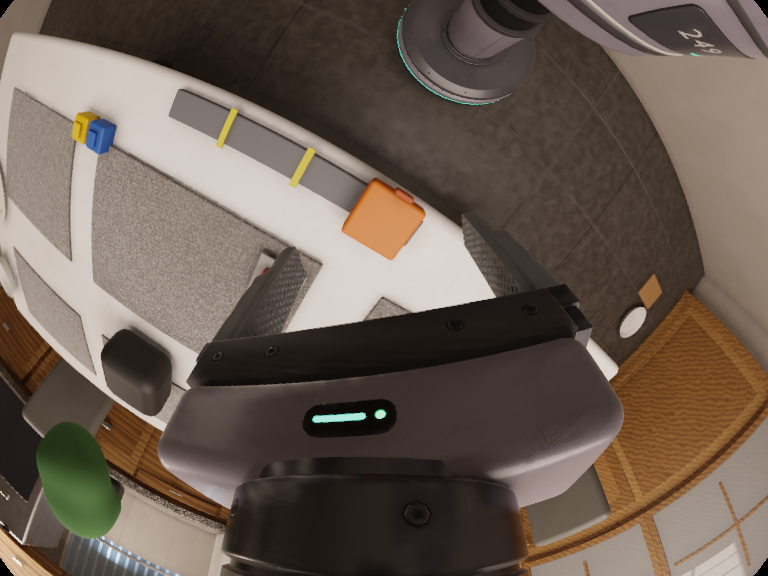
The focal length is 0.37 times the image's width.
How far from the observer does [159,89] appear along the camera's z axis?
0.248 metres

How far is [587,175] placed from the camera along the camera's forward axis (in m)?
0.986

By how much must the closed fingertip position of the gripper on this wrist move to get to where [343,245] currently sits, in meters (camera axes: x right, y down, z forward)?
(-0.054, -0.031, 0.208)

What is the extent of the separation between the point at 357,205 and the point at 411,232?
0.072m

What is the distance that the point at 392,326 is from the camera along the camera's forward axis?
0.241 ft

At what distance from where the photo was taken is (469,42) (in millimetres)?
485

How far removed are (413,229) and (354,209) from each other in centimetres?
7.3

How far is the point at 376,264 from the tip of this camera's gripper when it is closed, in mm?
224

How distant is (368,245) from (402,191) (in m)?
0.081

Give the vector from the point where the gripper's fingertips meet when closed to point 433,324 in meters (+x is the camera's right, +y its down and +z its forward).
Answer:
(0.015, 0.038, -0.113)

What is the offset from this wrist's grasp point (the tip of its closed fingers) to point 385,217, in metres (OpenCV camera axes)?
(0.004, -0.054, 0.138)

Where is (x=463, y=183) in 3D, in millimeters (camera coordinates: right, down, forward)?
(316, -416, 1043)

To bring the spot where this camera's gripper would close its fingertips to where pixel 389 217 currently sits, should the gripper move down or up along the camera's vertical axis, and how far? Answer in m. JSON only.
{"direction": "up", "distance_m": 0.054}

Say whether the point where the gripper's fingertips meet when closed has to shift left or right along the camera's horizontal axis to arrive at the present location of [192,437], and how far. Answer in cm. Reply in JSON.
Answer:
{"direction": "left", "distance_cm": 4.3}

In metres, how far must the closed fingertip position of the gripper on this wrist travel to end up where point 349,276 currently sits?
0.239

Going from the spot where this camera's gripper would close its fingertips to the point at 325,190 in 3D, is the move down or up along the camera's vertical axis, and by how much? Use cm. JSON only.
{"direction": "up", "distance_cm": 9.4}

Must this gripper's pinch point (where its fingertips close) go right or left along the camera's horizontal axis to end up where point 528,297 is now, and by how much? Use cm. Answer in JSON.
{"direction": "right", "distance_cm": 4.2}

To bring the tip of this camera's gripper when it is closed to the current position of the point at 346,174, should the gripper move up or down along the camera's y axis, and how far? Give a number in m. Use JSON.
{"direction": "up", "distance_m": 0.111}

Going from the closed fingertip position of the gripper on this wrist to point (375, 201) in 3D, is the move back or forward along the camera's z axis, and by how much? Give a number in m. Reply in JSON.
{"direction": "forward", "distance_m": 0.128}

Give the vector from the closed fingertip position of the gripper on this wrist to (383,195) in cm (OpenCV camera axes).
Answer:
(0.2, -7.6, 12.4)
